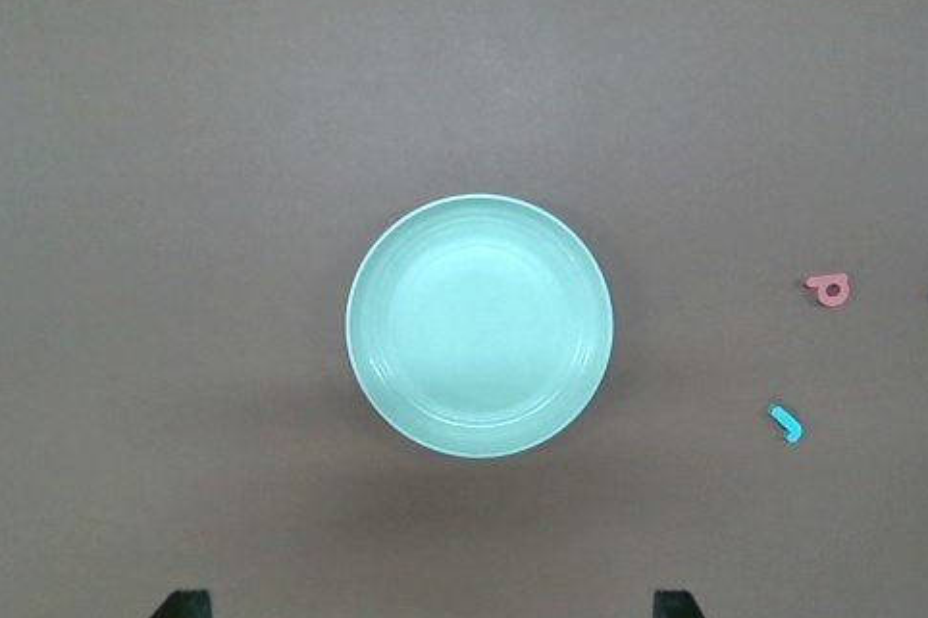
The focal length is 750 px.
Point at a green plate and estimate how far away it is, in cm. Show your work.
Location: (478, 305)
Endpoints: (347, 326), (613, 326)
Size in the image = 613 - 347 = 266 px
Real size ≈ 19.7 cm
Distance = focal length * real size / size in the image = 750 * 19.7 / 266 = 55.5 cm
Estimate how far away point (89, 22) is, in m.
0.54
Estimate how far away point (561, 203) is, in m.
0.57
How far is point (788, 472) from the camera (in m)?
0.60
